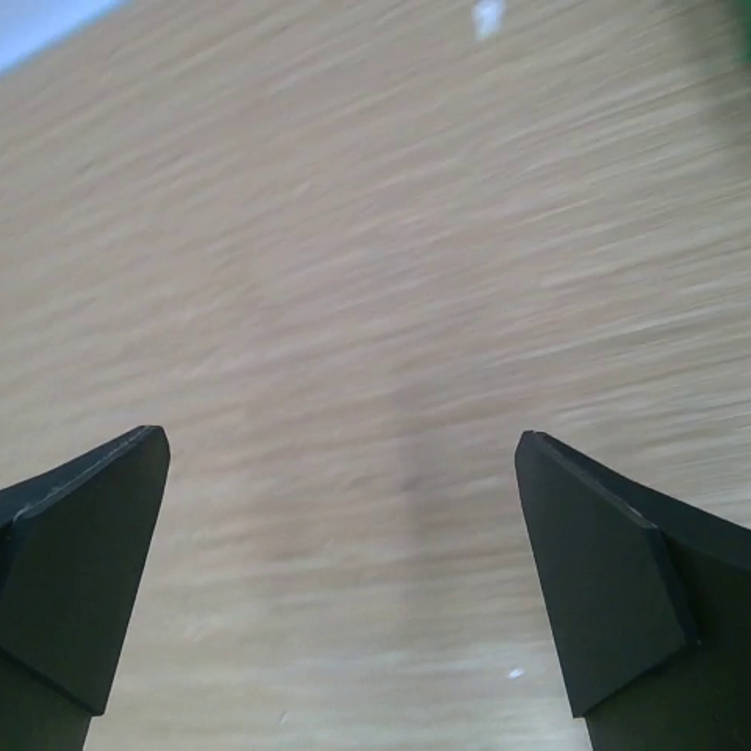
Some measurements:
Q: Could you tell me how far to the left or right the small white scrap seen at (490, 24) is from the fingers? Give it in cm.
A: Right by 8.3 centimeters
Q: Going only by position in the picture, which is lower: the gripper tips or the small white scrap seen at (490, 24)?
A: The gripper tips
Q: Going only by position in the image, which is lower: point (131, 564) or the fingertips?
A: Point (131, 564)
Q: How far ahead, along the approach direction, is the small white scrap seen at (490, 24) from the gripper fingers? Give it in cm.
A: 29.8 centimeters
